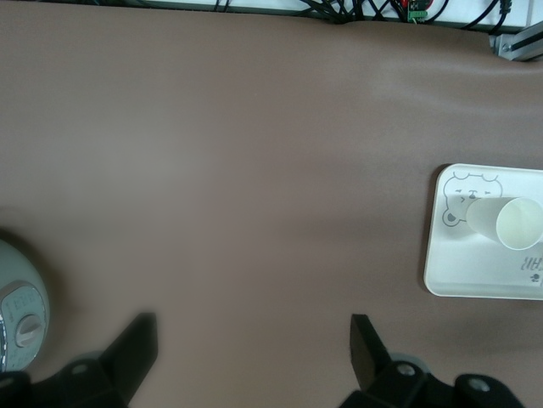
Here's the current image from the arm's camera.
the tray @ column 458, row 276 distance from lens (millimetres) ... 555
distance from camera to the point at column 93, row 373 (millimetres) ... 106
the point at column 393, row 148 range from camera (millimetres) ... 524
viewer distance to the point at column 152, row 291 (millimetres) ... 523
